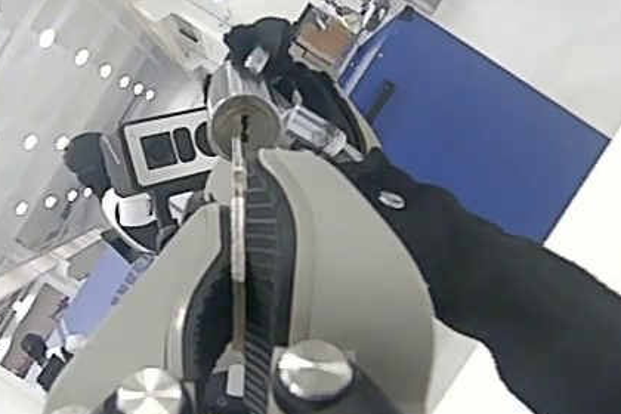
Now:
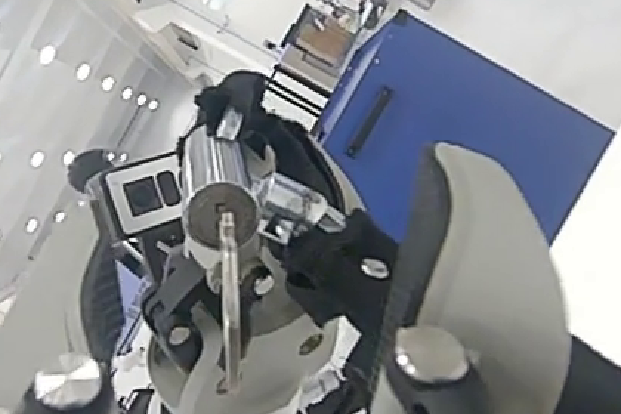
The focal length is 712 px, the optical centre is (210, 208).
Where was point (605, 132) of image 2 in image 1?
[601, 138]
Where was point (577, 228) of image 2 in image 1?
[571, 225]
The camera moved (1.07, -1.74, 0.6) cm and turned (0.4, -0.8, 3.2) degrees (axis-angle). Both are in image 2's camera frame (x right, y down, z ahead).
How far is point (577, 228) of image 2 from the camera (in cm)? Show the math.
Same point in image 1: (571, 225)
Lens distortion: small
With the camera's turn undone = (571, 225) rotated by (-0.4, 0.8, -3.2) degrees = (584, 210)
Disparity in y = 210 - 228 = -18 px
Pixels from centre = 210 - 208 = 2 px
Depth = (focal length · move down - pixels from centre · move ahead) / disparity = (712 · (-1.74) - 2 · 0.6) / (-18) = (-1238.88 - 1.2) / (-18) = -1240.08 / (-18) = 68.9 cm
